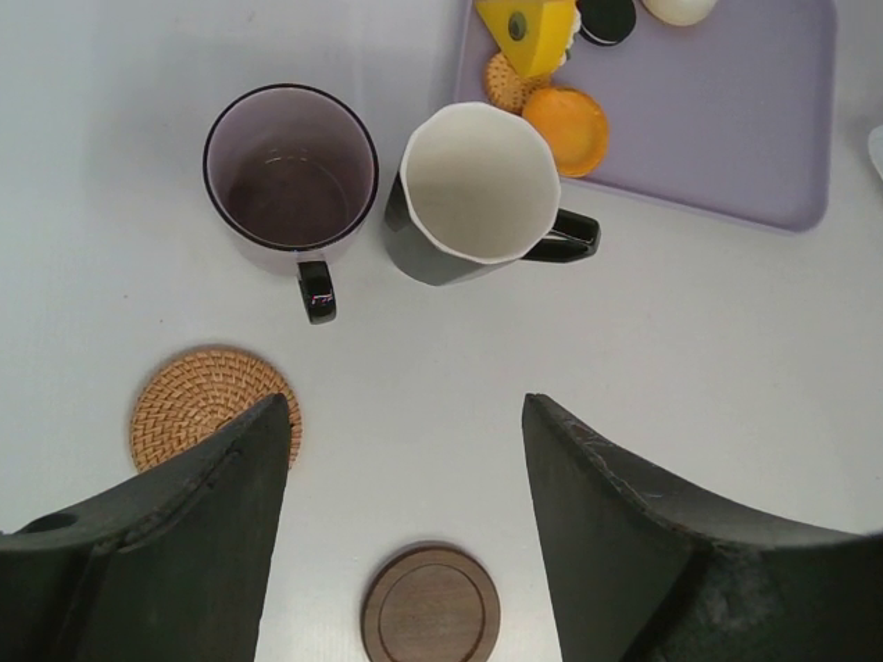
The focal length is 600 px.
Looking from the camera, on which side of the mauve mug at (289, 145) would you fail to find the orange sweet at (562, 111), left or right?

left

Turned a quarter turn counterclockwise, would the orange sweet sit above the mauve mug in the picture?

yes

Should a planner that only sees the right half of the picture be able to grasp the wicker coaster at (211, 385)?

no

